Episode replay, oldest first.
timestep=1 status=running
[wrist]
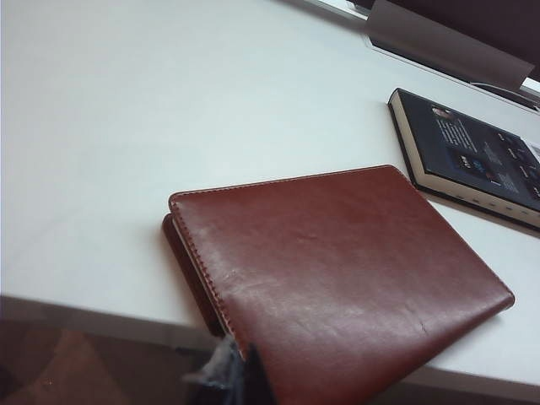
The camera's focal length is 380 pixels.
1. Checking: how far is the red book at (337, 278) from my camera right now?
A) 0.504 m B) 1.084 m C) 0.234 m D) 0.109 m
C
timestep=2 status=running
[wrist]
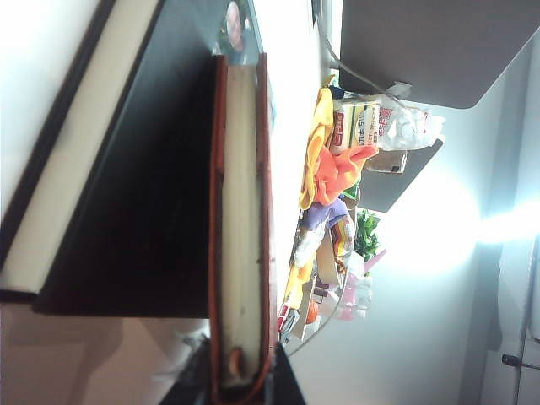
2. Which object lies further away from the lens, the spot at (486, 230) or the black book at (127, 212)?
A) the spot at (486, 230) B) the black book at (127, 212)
A
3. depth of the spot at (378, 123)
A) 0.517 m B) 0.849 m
B
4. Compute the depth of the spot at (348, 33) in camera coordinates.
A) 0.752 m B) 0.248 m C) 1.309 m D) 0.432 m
A
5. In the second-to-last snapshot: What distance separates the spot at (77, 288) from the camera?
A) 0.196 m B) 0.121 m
A
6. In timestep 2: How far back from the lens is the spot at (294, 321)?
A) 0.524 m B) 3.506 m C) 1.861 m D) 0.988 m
D
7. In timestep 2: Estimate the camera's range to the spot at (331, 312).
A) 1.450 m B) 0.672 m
A
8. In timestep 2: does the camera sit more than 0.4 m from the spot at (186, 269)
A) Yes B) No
B
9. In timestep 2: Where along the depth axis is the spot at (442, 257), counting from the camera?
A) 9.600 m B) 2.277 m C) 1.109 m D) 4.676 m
D
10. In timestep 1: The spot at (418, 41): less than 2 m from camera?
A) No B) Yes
B
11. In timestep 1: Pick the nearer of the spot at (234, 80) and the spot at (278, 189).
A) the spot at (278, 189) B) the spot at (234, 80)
A
